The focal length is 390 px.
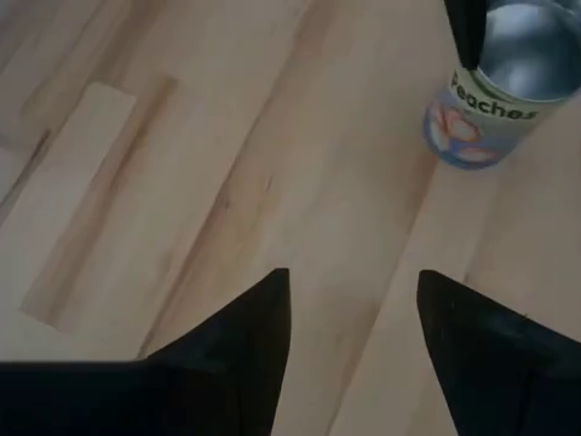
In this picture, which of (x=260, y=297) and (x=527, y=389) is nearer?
(x=527, y=389)

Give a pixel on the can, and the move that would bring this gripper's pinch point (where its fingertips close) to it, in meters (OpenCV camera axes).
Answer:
(510, 79), offset (0.094, -0.092, 0.084)

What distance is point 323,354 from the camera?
26.9 cm

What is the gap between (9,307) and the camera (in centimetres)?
29.6

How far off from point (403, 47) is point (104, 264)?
0.283m

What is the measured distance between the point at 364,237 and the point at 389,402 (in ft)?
0.374

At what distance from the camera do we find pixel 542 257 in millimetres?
267

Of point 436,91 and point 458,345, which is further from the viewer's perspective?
point 436,91

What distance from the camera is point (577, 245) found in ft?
0.871

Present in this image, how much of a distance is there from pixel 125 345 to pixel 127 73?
0.689 feet

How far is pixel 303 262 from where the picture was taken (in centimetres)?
28.3

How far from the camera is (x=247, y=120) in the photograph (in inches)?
12.12

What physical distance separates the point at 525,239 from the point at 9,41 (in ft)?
1.435

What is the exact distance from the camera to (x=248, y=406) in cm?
6.6

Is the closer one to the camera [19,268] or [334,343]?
[334,343]

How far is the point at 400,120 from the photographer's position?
0.972 ft

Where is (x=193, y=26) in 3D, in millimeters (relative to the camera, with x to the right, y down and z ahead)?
(-79, -157, 329)

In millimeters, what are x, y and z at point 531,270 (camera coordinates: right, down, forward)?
(174, 38, 266)
